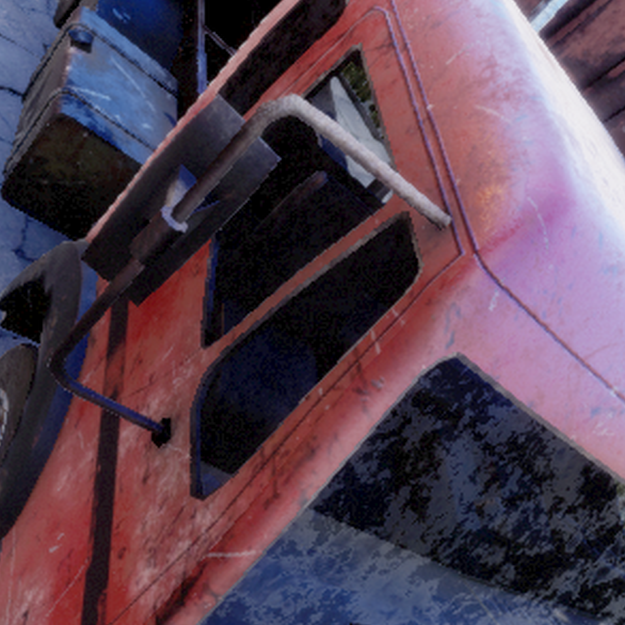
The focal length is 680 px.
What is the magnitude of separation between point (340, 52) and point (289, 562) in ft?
4.86

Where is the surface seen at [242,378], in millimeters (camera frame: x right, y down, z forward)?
(-252, 256, 2457)

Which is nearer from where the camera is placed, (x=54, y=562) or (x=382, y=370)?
(x=382, y=370)

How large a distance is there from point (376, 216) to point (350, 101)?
13.6 meters

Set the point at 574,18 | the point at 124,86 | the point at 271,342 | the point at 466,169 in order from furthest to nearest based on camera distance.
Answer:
the point at 124,86 → the point at 574,18 → the point at 271,342 → the point at 466,169

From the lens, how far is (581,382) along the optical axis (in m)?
1.54

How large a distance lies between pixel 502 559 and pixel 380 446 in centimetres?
99

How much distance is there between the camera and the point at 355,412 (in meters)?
1.39

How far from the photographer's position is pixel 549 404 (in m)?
1.53

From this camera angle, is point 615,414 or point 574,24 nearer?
point 615,414

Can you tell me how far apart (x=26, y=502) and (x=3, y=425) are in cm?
100

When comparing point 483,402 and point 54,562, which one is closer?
point 54,562

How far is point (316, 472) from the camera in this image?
1.41m

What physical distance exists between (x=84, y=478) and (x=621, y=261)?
5.49 ft

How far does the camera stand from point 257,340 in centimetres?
263

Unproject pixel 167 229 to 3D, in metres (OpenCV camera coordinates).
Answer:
(-0.28, -0.15, 1.38)

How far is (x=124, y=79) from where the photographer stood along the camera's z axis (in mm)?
5134

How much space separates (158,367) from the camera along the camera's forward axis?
210 centimetres

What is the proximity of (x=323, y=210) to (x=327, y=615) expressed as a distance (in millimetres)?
1453

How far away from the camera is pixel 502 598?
2657 mm

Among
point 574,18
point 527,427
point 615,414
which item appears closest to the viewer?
point 615,414

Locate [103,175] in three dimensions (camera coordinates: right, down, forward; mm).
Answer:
(-1356, -832, 4718)

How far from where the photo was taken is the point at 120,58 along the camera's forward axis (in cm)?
527
